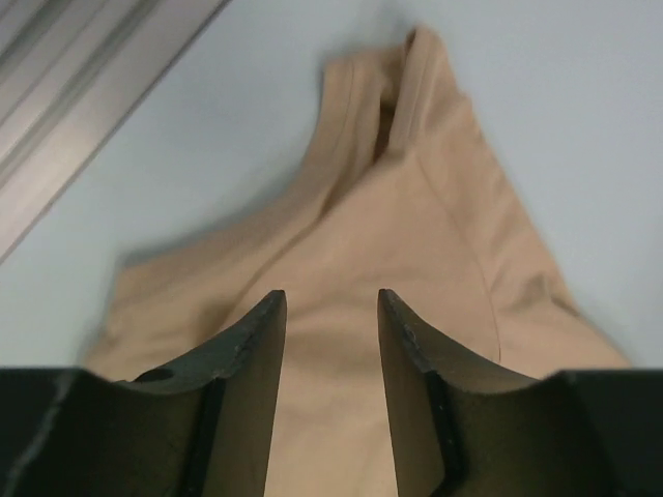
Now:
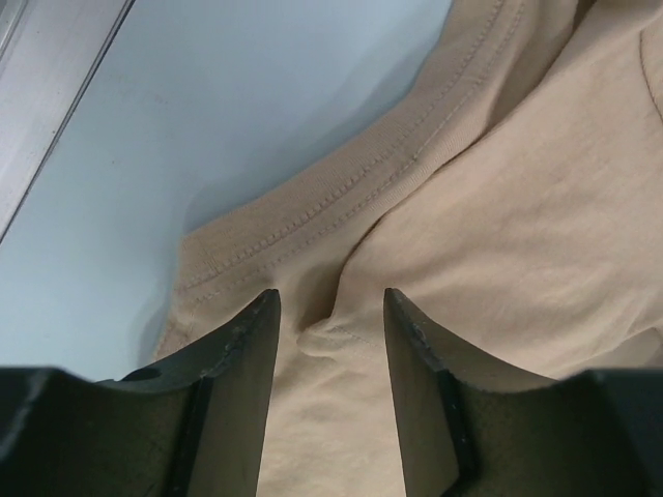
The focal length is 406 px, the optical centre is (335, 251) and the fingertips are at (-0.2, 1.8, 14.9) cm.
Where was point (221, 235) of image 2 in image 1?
[149, 272]
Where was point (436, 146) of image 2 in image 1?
[288, 224]
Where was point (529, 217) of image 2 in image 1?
[371, 283]
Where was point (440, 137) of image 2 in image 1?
[293, 221]
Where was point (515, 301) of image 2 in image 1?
[363, 345]
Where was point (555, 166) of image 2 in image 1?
[385, 247]
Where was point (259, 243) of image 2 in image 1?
[173, 281]
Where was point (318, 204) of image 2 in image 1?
[217, 257]
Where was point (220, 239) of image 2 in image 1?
[148, 275]
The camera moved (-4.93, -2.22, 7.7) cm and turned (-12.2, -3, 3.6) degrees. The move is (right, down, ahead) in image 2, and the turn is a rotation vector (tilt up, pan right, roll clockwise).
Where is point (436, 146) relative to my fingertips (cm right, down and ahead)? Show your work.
Match in image 1: (288, 224)
Lens distortion: small
Corrected for the turn = (288, 224) rotated by (12.2, 3, -3.6) degrees = (304, 137)
Parallax in x = 304 − 436 = -132 px
Pixels from centre = 304 − 335 = -31 px
Depth = (focal length × move right − pixels from centre × move ahead) / parallax = (406 × (-4.93) − (-31) × 7.7) / (-132) = (-2001.58 − (-238.7)) / (-132) = -1762.88 / (-132) = 13.4 cm
Right of the camera = (x − centre x) × depth / focal length = (436 − 335) × 13.4 / 406 = 3.3 cm
Down from the camera = (y − centre y) × depth / focal length = (146 − 251) × 13.4 / 406 = -3.5 cm
Offset = (right, down, depth) − fingertips = (3.3, -3.5, 13.4) − (-0.2, 1.8, 14.9) = (3.5, -5.3, -1.5) cm
Is that point where the fingertips would close? no
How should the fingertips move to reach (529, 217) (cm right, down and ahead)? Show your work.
Match in image 1: (371, 283)
Lens distortion: small
Corrected for the turn = (371, 283) rotated by (12.2, 3, -3.6) degrees = (392, 193)
Parallax in x = 392 − 529 = -137 px
Pixels from centre = 392 − 335 = 57 px
Depth = (focal length × move right − pixels from centre × move ahead) / parallax = (406 × (-4.93) − 57 × 7.7) / (-137) = (-2001.58 − 438.9) / (-137) = -2440.48 / (-137) = 17.8 cm
Right of the camera = (x − centre x) × depth / focal length = (529 − 335) × 17.8 / 406 = 8.5 cm
Down from the camera = (y − centre y) × depth / focal length = (217 − 251) × 17.8 / 406 = -1.5 cm
Offset = (right, down, depth) − fingertips = (8.5, -1.5, 17.8) − (-0.2, 1.8, 14.9) = (8.7, -3.3, 2.9) cm
Is that point where the fingertips would close? no
